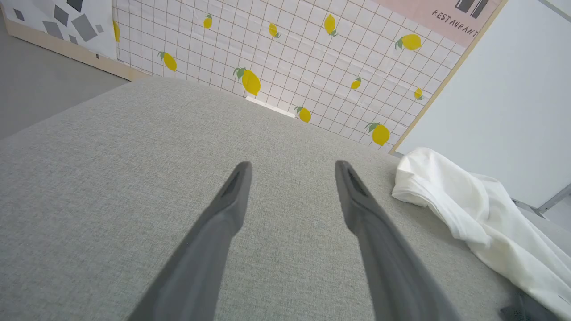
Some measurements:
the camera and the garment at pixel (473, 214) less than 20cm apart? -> nope
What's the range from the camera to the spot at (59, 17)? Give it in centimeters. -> 85.8cm
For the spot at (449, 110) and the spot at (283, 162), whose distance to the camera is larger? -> the spot at (449, 110)
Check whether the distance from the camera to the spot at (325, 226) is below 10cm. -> nope
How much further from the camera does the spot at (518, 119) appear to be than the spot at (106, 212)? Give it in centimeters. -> 83.7cm
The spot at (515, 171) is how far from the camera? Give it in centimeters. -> 116.4cm
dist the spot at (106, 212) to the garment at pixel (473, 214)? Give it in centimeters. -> 42.3cm
